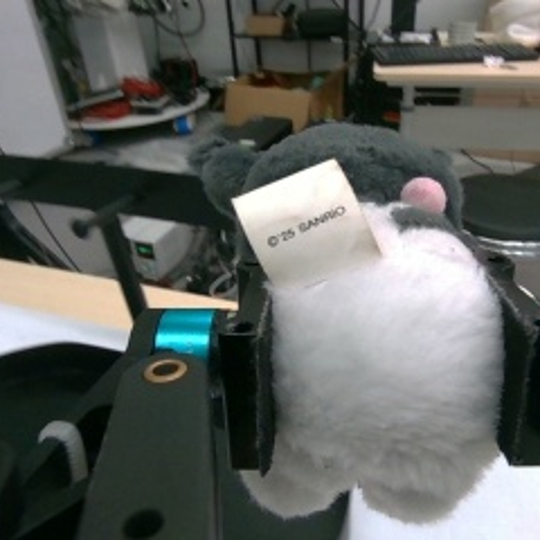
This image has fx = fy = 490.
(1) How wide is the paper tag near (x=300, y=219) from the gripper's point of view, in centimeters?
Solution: Width-wise, the paper tag near (x=300, y=219) comes in at 1.9 centimeters.
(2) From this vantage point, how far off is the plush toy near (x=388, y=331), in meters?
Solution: Along the camera's viewing axis, the plush toy near (x=388, y=331) is 0.077 meters out.
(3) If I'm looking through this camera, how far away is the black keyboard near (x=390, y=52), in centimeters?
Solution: In camera coordinates, the black keyboard near (x=390, y=52) has a depth of 130.0 centimeters.
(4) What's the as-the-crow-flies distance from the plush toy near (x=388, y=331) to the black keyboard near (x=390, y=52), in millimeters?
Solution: The distance of the plush toy near (x=388, y=331) from the black keyboard near (x=390, y=52) is about 1368 millimeters.
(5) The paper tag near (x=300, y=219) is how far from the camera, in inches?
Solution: The distance between the lens and the paper tag near (x=300, y=219) is 3.4 inches.
